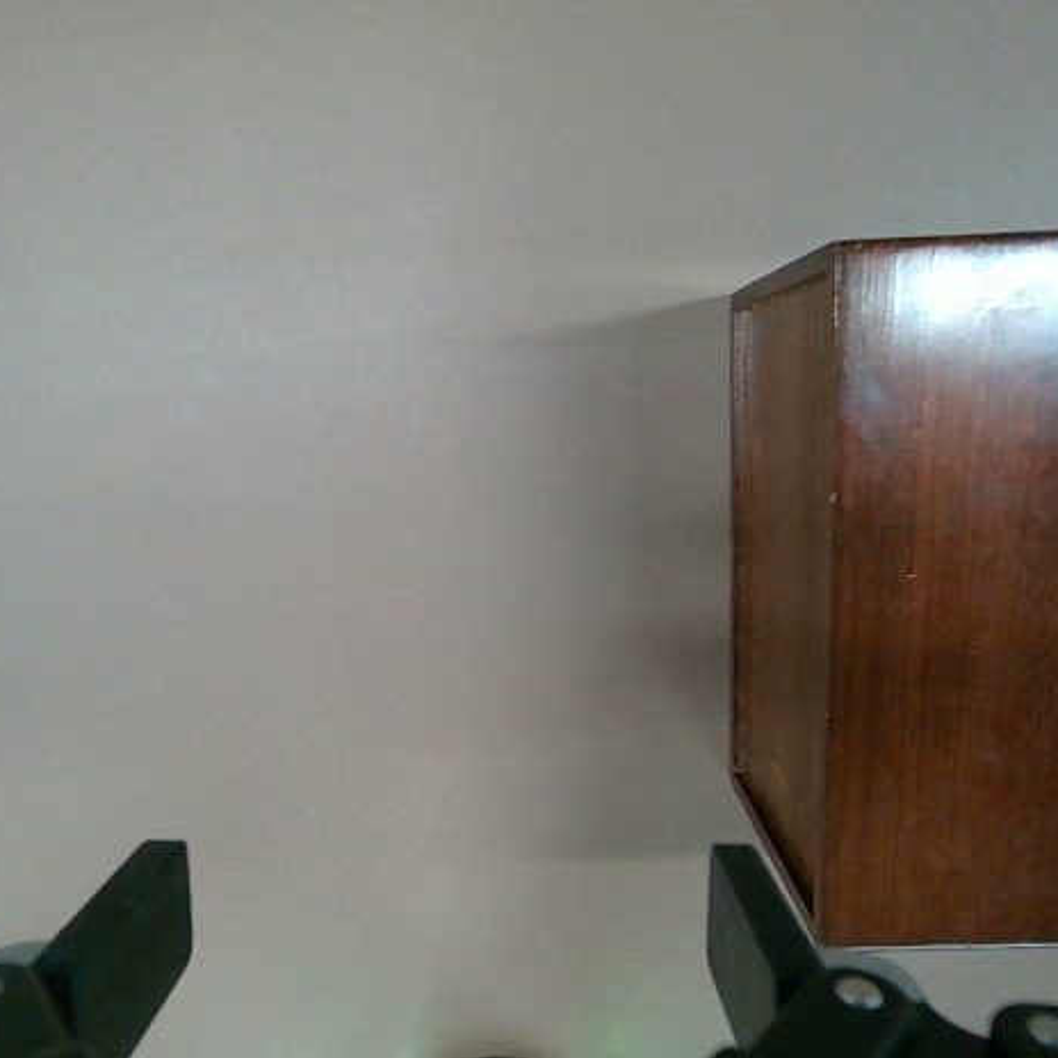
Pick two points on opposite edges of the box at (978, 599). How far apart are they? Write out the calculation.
Real size ≈ 33.5 cm
Opposite edges: (978, 238), (978, 940)
Size in pixels = 940 - 238 = 702 px
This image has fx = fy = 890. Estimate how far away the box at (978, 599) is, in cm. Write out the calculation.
Depth = focal length * real size / size in pixels = 890 * 33.5 / 702 = 42.5 cm
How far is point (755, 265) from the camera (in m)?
0.587
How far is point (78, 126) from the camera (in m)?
0.586
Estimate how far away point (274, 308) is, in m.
0.603
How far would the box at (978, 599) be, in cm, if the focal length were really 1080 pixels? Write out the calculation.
Depth = focal length * real size / size in pixels = 1080 * 33.5 / 702 = 51.5 cm
